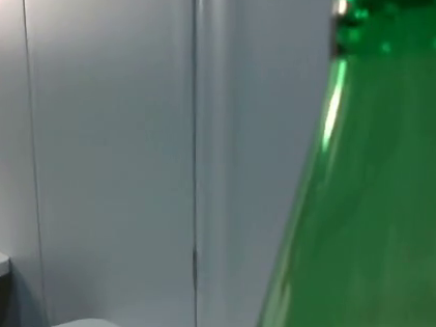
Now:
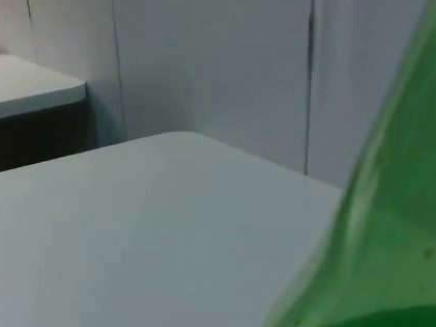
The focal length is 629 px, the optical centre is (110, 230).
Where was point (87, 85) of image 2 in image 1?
[10, 261]
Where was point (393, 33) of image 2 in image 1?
[250, 280]
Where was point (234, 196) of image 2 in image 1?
out of view
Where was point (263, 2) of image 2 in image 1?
[159, 235]
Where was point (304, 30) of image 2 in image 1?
[189, 262]
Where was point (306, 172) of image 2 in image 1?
out of view
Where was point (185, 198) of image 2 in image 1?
out of view
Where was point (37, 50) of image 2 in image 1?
out of view
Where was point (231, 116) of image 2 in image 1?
[135, 313]
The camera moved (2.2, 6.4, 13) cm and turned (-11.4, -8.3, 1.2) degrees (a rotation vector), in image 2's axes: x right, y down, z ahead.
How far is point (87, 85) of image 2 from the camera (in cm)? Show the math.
Same point in image 1: (10, 261)
Lens distortion: small
Without the rotation = (10, 261) rotated by (11.4, 8.3, -1.2) degrees = (101, 136)
Shift in y = 136 - 85 = 51 px
Pixels from centre = 136 - 230 = -94 px
Depth = (focal length * move down - pixels from centre * move ahead) / shift = (629 * 6.4 - (-94) * 13) / 51 = (4025.6 - (-1222)) / 51 = 5247.6 / 51 = 102.9 cm
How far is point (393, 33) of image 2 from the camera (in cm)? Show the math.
Same point in image 1: (250, 280)
Lens distortion: too large to triangulate
Estimated depth ~ 44.5 cm
